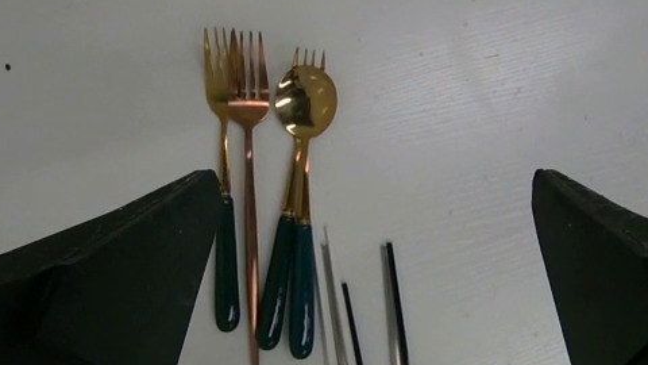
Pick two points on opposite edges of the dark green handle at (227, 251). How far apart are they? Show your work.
Real size ≈ 8.4 cm
Opposite edges: (227, 196), (227, 331)
Size in pixels = 331 − 196 = 135 px
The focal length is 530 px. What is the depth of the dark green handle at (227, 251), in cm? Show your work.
Distance = focal length × real size / size in pixels = 530 × 8.4 / 135 = 33.0 cm
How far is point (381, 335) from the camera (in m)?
0.345
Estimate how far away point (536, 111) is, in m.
0.378
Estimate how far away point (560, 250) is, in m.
0.126
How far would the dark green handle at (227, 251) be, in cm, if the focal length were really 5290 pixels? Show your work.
Distance = focal length × real size / size in pixels = 5290 × 8.4 / 135 = 329.2 cm
